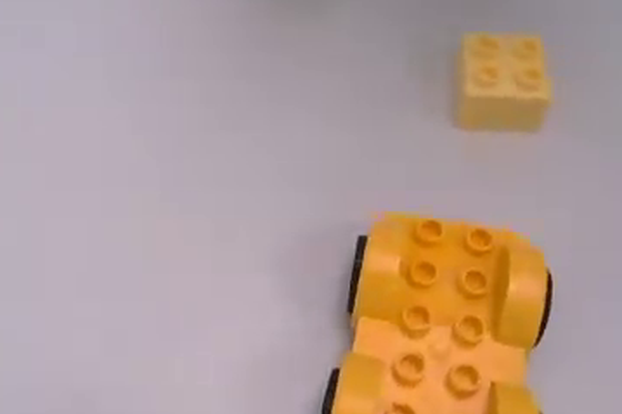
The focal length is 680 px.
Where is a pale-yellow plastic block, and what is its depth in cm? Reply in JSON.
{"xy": [503, 85], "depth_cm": 25.8}
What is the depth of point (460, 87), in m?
0.270
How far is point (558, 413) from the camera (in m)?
0.212
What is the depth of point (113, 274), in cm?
24.2
